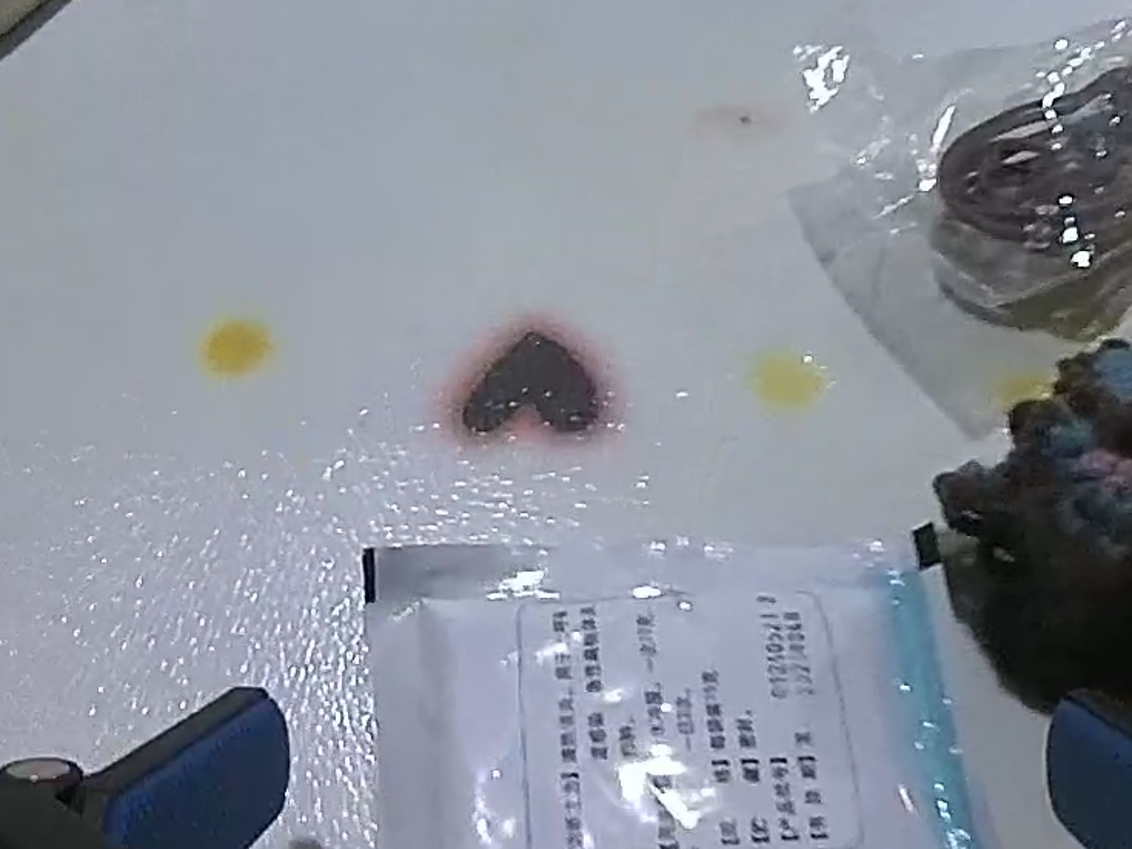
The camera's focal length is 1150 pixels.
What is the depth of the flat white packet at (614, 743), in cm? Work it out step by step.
Actual size ~ 9.5 cm
Opposite edges: (375, 751), (954, 733)
Size in pixels = sqrt((954 - 375)**2 + (751 - 733)**2) = 579 px
Depth = focal length * actual size / size in pixels = 1150 * 9.5 / 579 = 18.9 cm
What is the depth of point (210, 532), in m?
0.200
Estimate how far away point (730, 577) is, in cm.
19.9
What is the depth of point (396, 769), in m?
0.175
